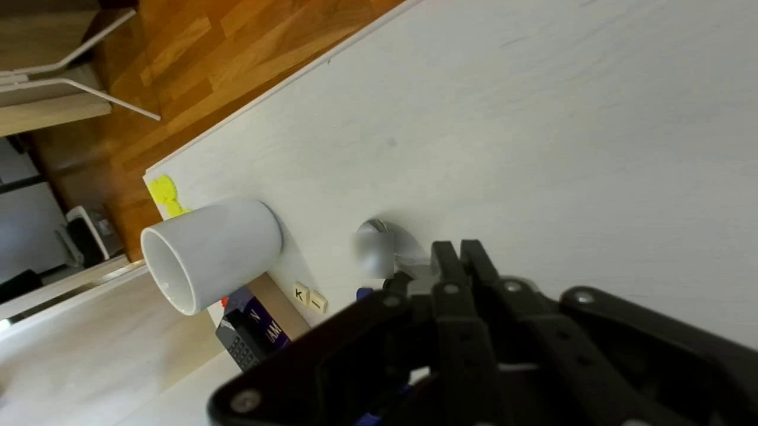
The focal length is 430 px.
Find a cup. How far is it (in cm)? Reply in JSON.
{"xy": [211, 249], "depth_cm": 34.5}
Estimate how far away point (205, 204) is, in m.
0.497
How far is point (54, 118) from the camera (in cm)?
234.5
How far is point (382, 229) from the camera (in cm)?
31.6
